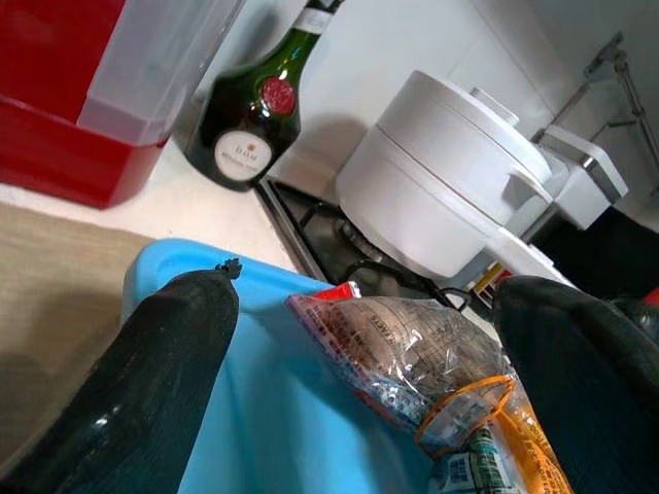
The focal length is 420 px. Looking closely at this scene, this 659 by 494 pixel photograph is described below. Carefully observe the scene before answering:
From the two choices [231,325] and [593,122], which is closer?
[231,325]

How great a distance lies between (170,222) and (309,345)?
0.718 ft

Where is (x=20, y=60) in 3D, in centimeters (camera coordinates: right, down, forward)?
(-16.1, -9.9, 21.3)

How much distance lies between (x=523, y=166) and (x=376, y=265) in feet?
0.607

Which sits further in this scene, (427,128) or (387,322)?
(427,128)

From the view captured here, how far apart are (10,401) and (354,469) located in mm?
135

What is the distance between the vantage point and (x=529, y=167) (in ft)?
1.331

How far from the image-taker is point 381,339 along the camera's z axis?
0.138 meters

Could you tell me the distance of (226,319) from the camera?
0.303 feet

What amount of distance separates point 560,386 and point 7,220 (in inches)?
10.63

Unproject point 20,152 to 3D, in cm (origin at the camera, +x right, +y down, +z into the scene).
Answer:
(-18.3, -5.8, 24.1)

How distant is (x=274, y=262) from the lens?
15.40 inches

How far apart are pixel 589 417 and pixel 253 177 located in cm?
41.3

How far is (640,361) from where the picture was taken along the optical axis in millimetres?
61

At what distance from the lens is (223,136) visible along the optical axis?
407 millimetres

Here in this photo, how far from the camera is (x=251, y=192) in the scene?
0.479 m

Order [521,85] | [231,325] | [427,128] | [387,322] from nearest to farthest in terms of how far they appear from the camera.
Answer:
[231,325], [387,322], [427,128], [521,85]

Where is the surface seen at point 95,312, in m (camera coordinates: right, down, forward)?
(-0.125, 0.032, 0.218)

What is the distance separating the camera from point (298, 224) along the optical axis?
0.457 m

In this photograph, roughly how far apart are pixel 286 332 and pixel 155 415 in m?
0.102

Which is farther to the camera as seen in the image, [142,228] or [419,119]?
[419,119]

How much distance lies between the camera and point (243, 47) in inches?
18.25

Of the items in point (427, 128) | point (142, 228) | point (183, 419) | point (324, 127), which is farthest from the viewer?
point (324, 127)
